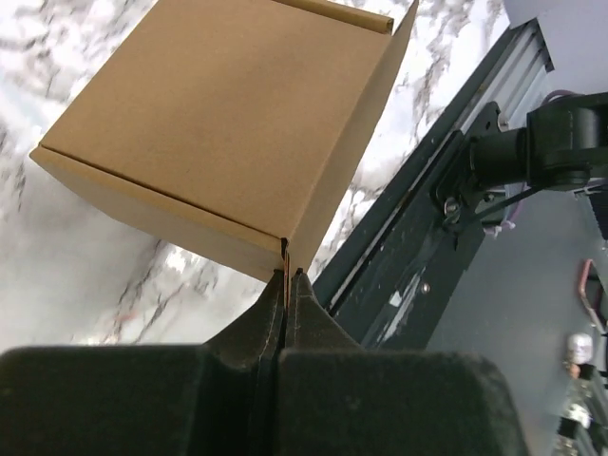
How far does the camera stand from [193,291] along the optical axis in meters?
0.249

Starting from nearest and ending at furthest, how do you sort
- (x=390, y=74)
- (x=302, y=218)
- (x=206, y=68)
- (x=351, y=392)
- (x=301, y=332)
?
(x=351, y=392) < (x=301, y=332) < (x=302, y=218) < (x=206, y=68) < (x=390, y=74)

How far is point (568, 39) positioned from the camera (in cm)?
57.8

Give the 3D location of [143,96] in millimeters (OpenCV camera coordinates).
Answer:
(-62, -52, 140)

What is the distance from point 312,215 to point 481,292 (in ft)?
1.354

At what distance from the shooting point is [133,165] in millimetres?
128

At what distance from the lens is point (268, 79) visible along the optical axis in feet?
0.460

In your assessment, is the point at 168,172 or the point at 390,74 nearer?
the point at 168,172

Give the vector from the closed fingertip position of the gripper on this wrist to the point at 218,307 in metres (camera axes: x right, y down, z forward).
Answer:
(-0.055, 0.033, 0.110)

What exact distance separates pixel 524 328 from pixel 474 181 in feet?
0.830

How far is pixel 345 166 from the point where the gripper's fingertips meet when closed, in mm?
54

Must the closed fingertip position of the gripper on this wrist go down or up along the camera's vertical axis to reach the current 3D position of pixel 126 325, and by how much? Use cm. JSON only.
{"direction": "down", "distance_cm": 3.7}

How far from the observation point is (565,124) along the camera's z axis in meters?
0.346

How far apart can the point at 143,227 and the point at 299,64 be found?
96mm

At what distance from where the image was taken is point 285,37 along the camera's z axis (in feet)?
0.490

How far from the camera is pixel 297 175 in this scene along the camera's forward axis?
12.2 centimetres

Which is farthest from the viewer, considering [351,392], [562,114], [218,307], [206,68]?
[562,114]

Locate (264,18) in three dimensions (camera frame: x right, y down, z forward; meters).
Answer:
(-0.017, -0.089, 0.154)

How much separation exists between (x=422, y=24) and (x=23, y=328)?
0.456m

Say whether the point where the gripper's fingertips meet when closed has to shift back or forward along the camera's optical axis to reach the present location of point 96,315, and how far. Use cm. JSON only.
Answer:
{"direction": "forward", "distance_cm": 6.4}

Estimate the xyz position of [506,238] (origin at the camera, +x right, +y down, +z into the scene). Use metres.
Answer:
(0.280, 0.009, 0.516)

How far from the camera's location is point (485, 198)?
463 millimetres

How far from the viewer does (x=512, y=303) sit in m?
0.520

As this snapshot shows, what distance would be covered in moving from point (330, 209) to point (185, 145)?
6.6 cm

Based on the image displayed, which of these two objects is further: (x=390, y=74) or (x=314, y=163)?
(x=390, y=74)

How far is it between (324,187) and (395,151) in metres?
0.268
